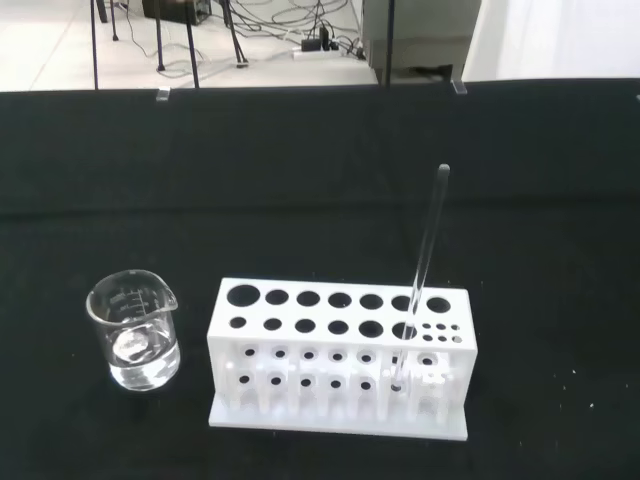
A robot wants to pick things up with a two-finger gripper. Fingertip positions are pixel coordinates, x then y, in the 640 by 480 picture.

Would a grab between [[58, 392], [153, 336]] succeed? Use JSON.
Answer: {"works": false, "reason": "finger_hits_object"}

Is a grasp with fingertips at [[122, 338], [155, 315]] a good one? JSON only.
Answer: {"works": false, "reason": "too_narrow"}

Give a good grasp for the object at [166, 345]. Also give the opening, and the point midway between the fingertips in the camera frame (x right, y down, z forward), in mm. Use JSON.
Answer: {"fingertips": [[83, 333], [184, 303]], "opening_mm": 90, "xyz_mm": [-170, 70, 557]}

